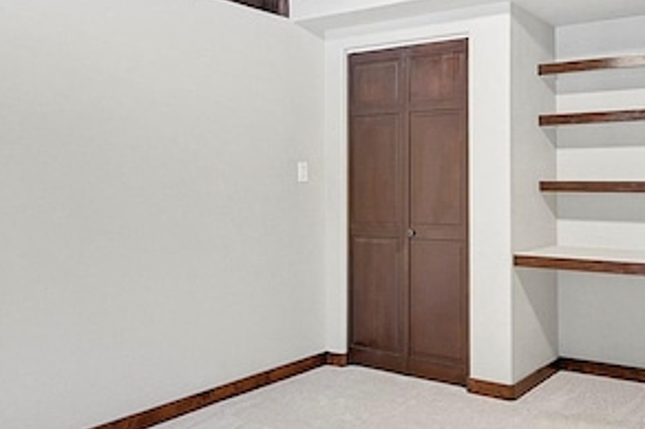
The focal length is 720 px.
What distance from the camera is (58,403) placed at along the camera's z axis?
3.27m

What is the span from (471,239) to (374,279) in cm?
76

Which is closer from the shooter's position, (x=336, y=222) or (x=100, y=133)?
(x=100, y=133)

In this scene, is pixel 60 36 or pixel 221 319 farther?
pixel 221 319

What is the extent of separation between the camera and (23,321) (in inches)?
124

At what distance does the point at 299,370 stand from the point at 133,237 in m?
1.45

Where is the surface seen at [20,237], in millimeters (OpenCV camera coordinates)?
(-1216, 88, 3124)

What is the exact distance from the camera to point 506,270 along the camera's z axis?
12.8 ft

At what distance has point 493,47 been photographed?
3.86 metres

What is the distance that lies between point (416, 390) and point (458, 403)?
0.32 m

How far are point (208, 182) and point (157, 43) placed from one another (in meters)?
0.75

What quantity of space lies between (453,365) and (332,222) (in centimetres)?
118

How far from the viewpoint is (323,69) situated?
180 inches

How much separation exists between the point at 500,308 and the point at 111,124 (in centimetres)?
221

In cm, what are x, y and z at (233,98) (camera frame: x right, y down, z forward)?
(-47, -64, 399)

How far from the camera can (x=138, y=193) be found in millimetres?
3539

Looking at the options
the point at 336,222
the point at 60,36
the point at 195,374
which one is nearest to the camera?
the point at 60,36

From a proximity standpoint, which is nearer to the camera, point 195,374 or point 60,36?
point 60,36

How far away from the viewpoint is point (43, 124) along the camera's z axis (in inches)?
125

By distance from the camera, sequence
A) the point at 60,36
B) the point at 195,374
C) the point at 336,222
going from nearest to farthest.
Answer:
1. the point at 60,36
2. the point at 195,374
3. the point at 336,222

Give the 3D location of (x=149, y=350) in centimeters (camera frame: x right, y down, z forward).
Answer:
(-81, 65, 361)

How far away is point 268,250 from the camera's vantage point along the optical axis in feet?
13.9

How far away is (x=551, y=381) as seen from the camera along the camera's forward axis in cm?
418
